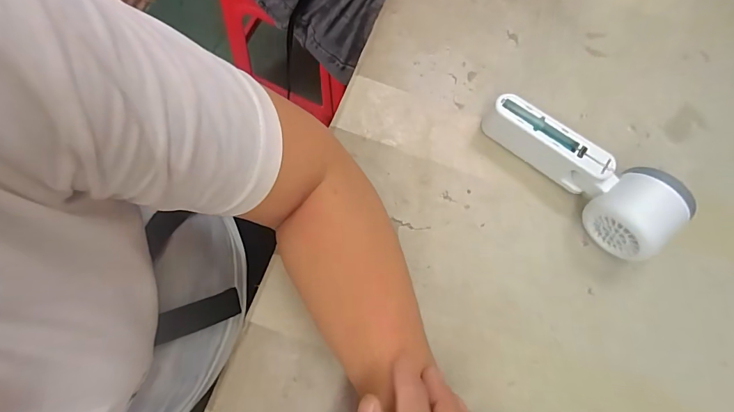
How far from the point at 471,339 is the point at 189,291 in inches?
9.57

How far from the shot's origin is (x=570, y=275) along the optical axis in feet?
1.07

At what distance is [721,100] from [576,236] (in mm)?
197

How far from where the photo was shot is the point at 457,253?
1.058 ft

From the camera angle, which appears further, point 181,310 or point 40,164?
point 181,310

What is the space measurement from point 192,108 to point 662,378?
1.247 feet

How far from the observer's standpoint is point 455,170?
0.34 m

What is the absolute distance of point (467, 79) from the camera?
0.36 meters

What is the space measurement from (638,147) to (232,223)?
0.41 m

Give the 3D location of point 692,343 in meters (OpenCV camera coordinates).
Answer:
(0.261, 0.110, 0.317)

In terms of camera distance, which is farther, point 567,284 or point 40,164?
point 567,284

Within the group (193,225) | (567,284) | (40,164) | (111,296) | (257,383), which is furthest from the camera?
(193,225)

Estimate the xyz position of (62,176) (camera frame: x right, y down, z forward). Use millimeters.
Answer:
(-121, -12, 157)

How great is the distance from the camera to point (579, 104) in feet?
1.19

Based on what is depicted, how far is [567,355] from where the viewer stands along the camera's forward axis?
313 mm

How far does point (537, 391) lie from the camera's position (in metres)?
0.31

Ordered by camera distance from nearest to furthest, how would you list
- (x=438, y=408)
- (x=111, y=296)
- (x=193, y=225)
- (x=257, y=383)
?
(x=111, y=296), (x=438, y=408), (x=257, y=383), (x=193, y=225)

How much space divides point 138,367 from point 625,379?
0.34 metres

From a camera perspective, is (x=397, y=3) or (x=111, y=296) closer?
(x=111, y=296)

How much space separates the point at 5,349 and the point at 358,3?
0.55 meters

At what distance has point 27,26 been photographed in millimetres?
128

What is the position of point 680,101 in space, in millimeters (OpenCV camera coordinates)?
(290, -96, 366)

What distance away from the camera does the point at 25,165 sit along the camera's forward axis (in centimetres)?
14.5
